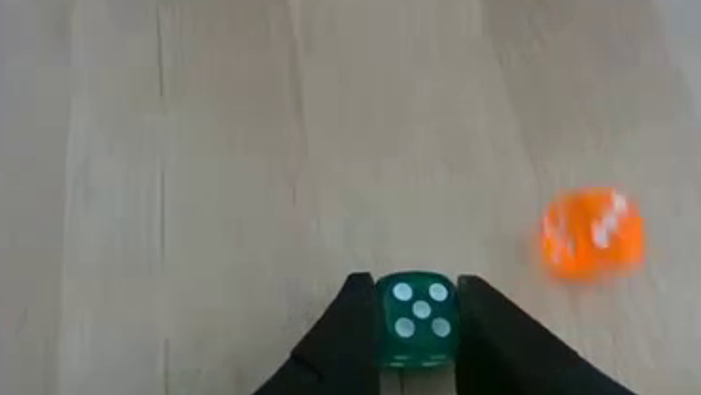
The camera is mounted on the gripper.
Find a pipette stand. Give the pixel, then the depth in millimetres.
This image doesn't seem to have a pipette stand in it.
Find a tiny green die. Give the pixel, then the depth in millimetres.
<416, 320>, 99 mm
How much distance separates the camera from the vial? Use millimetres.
I don't see a vial.
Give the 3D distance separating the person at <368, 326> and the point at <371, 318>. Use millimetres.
I don't see a person.
